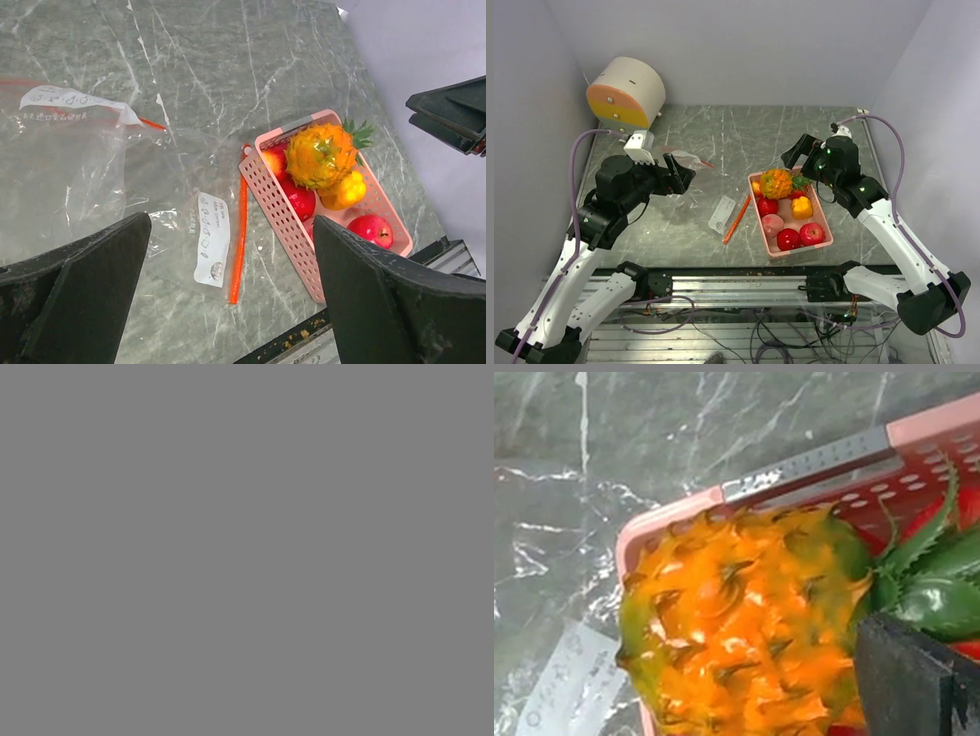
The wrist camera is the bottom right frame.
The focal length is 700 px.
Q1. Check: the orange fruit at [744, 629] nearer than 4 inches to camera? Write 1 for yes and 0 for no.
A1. 0

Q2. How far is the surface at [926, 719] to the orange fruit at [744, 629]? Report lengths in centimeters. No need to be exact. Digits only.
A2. 13

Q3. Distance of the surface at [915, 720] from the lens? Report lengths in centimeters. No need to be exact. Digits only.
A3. 12

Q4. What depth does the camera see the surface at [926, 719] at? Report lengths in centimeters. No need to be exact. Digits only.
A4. 11

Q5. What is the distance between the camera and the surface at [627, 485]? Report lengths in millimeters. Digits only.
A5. 455

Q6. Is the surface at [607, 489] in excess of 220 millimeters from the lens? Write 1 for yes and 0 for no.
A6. 1

